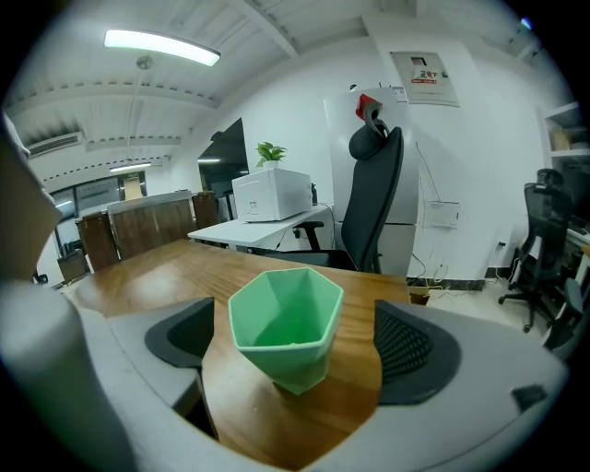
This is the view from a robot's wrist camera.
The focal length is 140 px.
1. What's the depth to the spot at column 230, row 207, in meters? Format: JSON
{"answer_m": 1.847}
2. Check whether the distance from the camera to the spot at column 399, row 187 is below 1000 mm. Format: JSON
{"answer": true}
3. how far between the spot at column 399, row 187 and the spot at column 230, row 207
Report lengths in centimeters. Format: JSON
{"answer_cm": 189.2}
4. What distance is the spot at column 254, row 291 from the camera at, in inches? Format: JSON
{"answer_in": 4.0}
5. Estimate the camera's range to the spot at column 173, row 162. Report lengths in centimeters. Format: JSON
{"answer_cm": 331.9}
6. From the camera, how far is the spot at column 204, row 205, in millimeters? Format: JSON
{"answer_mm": 1313}
